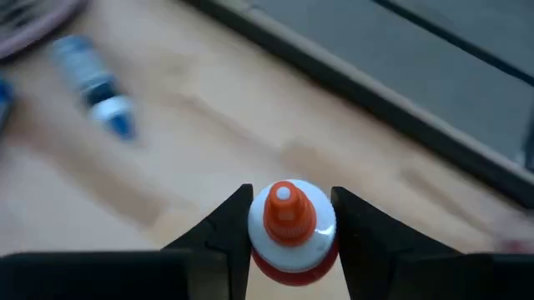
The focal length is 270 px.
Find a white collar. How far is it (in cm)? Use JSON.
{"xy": [324, 235], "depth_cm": 8.2}
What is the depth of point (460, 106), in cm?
35.1
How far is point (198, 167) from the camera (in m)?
0.258
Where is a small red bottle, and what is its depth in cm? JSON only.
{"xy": [290, 218], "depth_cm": 7.4}
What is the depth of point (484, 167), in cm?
28.2
